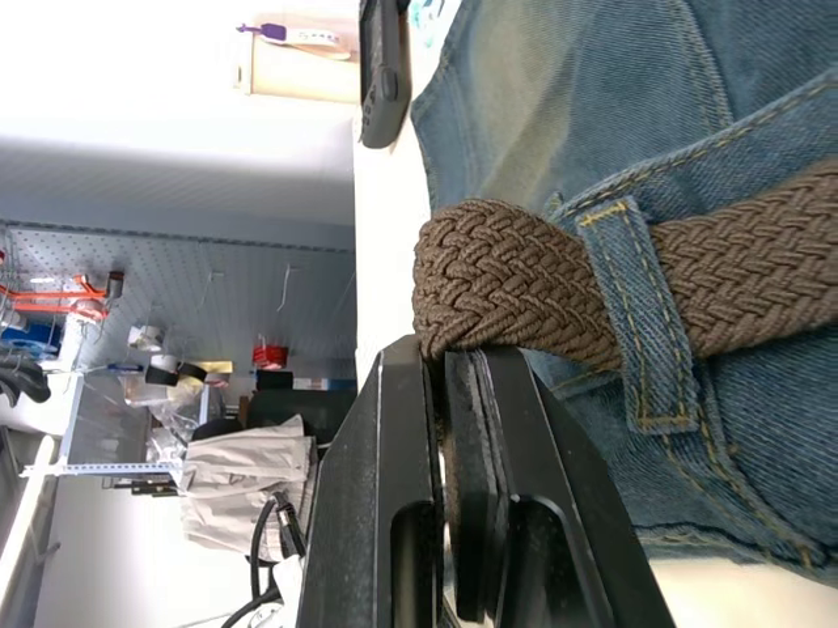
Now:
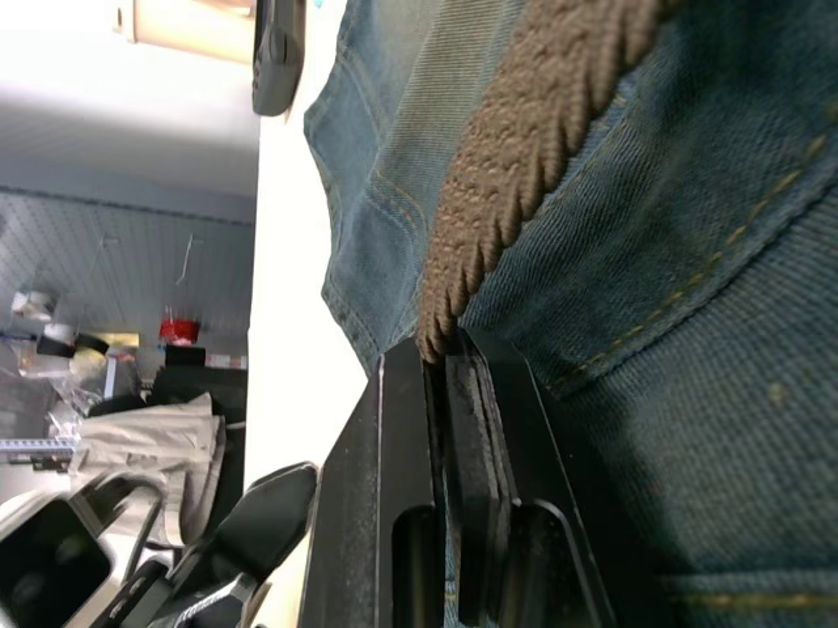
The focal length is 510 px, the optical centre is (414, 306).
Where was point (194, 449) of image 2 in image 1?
[289, 468]
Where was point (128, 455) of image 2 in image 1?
[230, 476]
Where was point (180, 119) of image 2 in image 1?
[276, 159]
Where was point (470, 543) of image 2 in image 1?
on the gripper
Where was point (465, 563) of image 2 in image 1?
on the gripper
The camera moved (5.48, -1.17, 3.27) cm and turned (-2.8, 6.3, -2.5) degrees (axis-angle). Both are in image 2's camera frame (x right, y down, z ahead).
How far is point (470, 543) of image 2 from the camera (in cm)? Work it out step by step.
Match in image 1: it moves with the camera, so can't triangulate
Depth by eye ~ 6.1 cm
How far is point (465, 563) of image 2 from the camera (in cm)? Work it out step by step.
Match in image 1: it moves with the camera, so can't triangulate
Depth by eye ~ 6.1 cm
